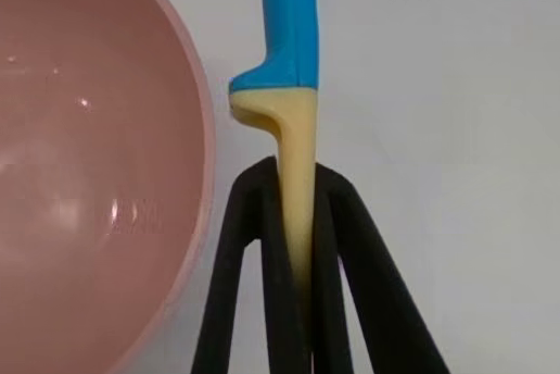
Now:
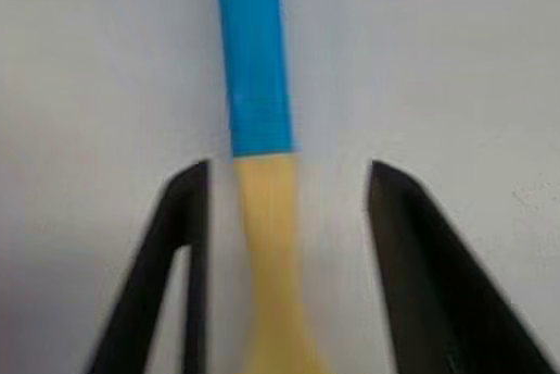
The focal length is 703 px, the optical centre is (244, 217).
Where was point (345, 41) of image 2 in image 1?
[480, 88]
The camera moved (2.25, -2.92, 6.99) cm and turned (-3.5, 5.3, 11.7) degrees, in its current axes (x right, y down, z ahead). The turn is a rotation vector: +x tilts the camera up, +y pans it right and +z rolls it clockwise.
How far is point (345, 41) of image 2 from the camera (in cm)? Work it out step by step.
Match in image 1: (480, 88)
Lens distortion: small
Without the rotation = (480, 88) rotated by (3.5, -5.3, -11.7) degrees = (378, 9)
Disparity in x = 378 − 345 = 33 px
Pixels from centre = 378 − 244 = 134 px
Depth = (focal length × move right − pixels from centre × move ahead) / disparity = (703 × 2.25 − 134 × 6.99) / 33 = (1581.75 − 936.66) / 33 = 645.09 / 33 = 19.5 cm
